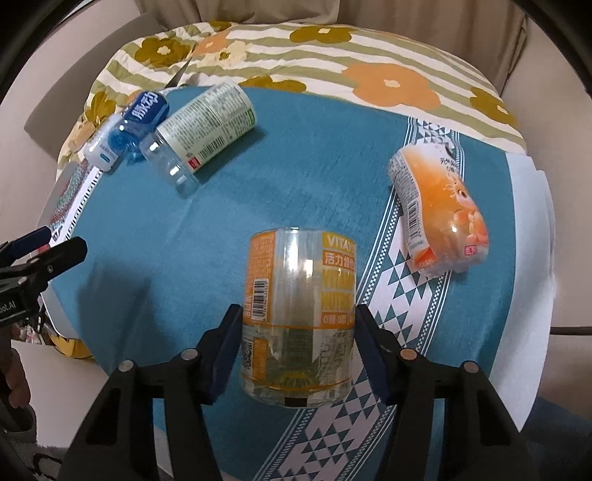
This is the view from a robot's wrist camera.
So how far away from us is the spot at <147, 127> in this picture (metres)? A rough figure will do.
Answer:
0.21 m
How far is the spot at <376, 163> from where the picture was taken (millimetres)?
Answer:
189 mm
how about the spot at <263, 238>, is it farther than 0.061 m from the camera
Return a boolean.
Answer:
true
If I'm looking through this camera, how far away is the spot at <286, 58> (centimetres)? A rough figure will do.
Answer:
57 cm
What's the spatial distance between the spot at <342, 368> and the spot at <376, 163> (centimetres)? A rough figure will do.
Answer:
17 cm
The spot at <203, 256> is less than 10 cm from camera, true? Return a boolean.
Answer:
false
